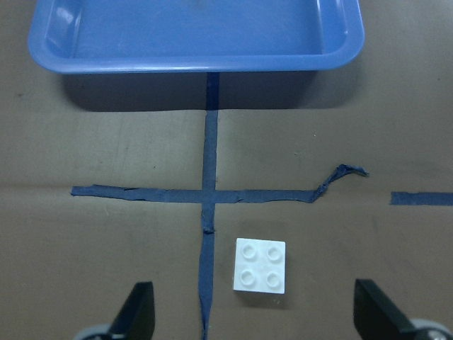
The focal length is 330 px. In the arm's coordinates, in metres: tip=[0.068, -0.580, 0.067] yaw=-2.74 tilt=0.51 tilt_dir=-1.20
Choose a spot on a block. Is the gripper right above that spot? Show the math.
Block: pixel (260, 258)
Where the gripper would land: (246, 292)
Gap right in the picture ≈ 0.010 m
Gap up in the picture ≈ 0.020 m
Picture right, in the arm's axes = (cos(yaw), sin(yaw)) = (cos(-2.74), sin(-2.74)) = (-0.920, -0.391)
Picture up, in the arm's axes = (-sin(yaw), cos(yaw)) = (0.391, -0.920)
Move = gap right * picture right + gap up * picture up = 0.010 * (-0.920, -0.391) + 0.020 * (0.391, -0.920) = (-0.001, -0.022) m
Goal = tip + move = (0.068, -0.580) + (-0.001, -0.022) = (0.067, -0.602) m
Length of the move = sqrt((-0.001)^2 + (-0.022)^2) = 0.022 m
Lined up (within 0.02 m)? 0.022 >= 0.02, so no
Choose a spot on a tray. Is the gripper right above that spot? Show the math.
Tray: pixel (78, 35)
Where the gripper would land: (246, 292)
Gap right in the picture ≈ -0.141 m
Gap up in the picture ≈ 0.218 m
Picture right, in the arm's axes = (cos(yaw), sin(yaw)) = (cos(-2.74), sin(-2.74)) = (-0.920, -0.391)
Picture up, in the arm's axes = (-sin(yaw), cos(yaw)) = (0.391, -0.920)
Move = gap right * picture right + gap up * picture up = -0.141 * (-0.920, -0.391) + 0.218 * (0.391, -0.920) = (0.215, -0.145) m
Goal = tip + move = (0.068, -0.580) + (0.215, -0.145) = (0.283, -0.725) m
Length of the move = sqrt(0.215^2 + (-0.145)^2) = 0.259 m
Lined up (within 0.02 m)? 0.259 >= 0.02, so no
